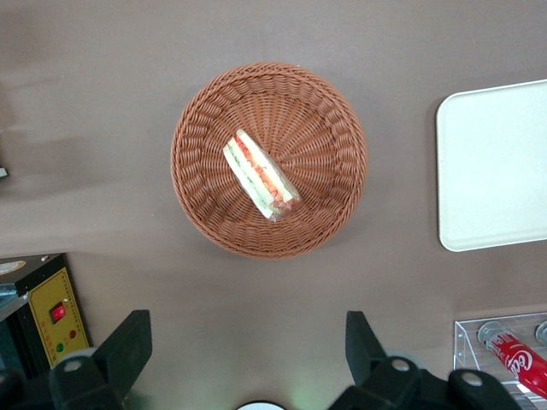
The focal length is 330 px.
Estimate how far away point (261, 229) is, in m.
0.559
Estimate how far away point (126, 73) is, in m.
0.511
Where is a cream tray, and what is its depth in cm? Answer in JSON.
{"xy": [497, 170], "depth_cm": 54.7}
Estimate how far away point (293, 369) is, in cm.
65.2
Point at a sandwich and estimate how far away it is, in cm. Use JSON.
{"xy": [261, 175], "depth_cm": 46.0}
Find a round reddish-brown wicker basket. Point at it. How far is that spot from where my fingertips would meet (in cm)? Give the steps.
Where the fingertips would meet: at (251, 315), depth ≈ 16.3 cm
Round reddish-brown wicker basket: at (197, 205), depth ≈ 52.4 cm
Forward = object depth − fingertip depth = 52.4 − 16.3 = 36.1 cm
Right of the fingertips ≈ -11.1 cm
Down from the fingertips ≈ -5.9 cm
Straight-line distance = √(forward² + right² + down²) = √(36.1² + (-11.1)² + (-5.9)²) = 38.2 cm
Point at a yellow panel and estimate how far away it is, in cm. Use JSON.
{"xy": [48, 312], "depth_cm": 53.0}
